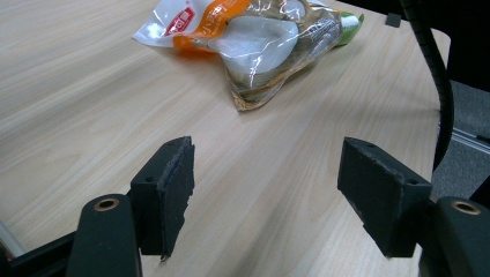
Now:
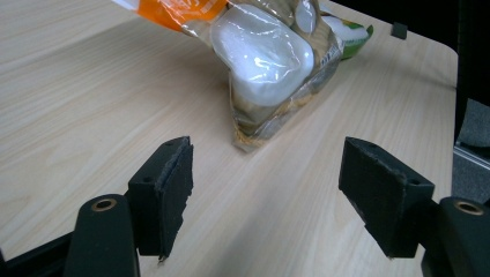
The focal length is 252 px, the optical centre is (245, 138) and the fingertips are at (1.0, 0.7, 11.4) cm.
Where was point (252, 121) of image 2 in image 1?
[248, 89]
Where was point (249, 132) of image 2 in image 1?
[248, 98]
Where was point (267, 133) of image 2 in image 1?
[265, 96]
